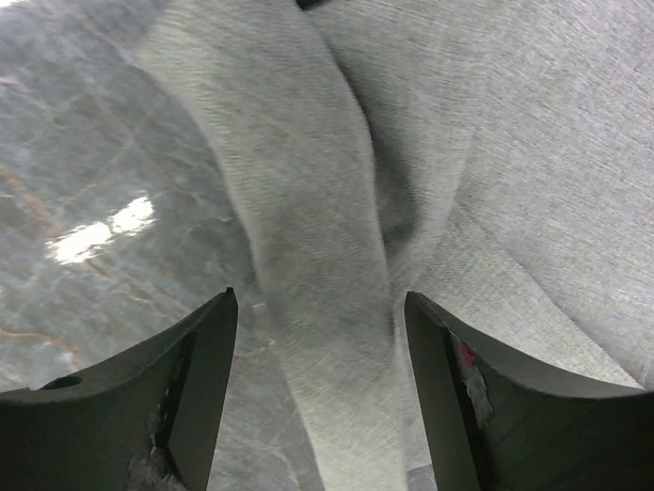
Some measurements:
Which one is closer up, the surface at [494, 17] or the surface at [195, 397]? the surface at [195, 397]
From this vantage point, how far off is the surface at [330, 361]? 14.9cm
Tell me if the surface at [565, 82] is nearer to the camera than 20cm. Reply YES or NO. YES
closest to cam between the surface at [76, 168] and the surface at [580, 303]? the surface at [76, 168]
I want to know how far the surface at [264, 63] is from the camera. 11.3cm
